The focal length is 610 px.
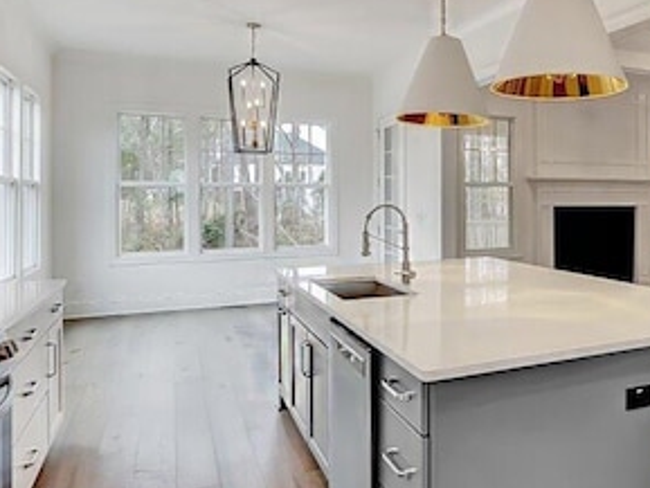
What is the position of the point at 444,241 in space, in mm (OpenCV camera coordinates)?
(1216, -28, 5999)

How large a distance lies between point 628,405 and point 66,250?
6254 mm

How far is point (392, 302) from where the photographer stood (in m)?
2.50

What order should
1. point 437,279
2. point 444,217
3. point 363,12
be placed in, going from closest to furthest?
point 437,279, point 363,12, point 444,217

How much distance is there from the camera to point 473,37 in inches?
197

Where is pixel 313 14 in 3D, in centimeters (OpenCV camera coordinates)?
(-6, -188, 502)

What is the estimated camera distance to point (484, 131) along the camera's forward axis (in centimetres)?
632

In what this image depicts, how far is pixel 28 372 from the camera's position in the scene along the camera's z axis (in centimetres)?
280

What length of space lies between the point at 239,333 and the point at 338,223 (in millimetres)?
2116

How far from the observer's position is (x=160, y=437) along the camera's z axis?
12.1 feet

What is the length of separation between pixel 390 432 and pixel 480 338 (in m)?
0.40

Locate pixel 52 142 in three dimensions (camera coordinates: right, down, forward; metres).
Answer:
(-2.60, -1.05, 6.85)

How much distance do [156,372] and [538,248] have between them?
13.2 ft

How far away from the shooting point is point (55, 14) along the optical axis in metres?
5.52

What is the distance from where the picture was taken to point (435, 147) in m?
6.00

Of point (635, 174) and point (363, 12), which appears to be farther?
point (635, 174)

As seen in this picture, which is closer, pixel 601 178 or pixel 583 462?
pixel 583 462

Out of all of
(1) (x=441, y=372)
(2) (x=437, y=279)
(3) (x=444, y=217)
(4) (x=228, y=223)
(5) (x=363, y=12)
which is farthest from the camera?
(4) (x=228, y=223)

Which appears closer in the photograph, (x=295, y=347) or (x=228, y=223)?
(x=295, y=347)

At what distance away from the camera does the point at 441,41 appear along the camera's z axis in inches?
114

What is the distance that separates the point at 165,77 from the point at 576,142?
4.64m

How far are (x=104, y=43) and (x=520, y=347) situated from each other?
593 cm

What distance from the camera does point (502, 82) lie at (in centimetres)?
225
